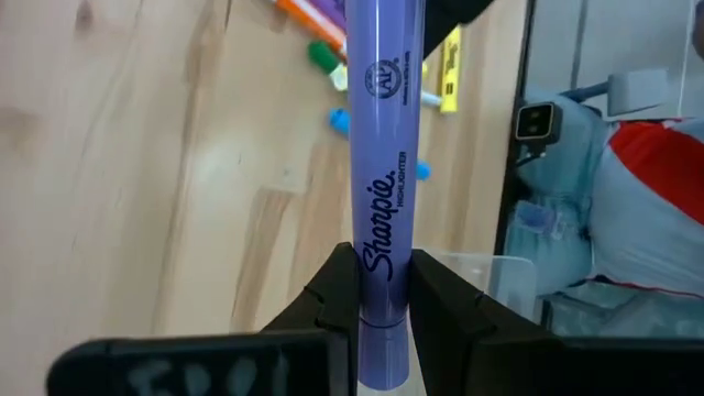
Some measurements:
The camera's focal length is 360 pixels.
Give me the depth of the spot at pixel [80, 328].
about 23.0 centimeters
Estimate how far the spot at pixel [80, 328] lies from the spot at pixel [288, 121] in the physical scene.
about 20.8 centimeters
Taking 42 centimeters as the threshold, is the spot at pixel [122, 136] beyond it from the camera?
nope
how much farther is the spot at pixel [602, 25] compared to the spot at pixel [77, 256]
about 185.6 centimeters
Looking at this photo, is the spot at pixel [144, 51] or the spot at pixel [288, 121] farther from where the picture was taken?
the spot at pixel [288, 121]
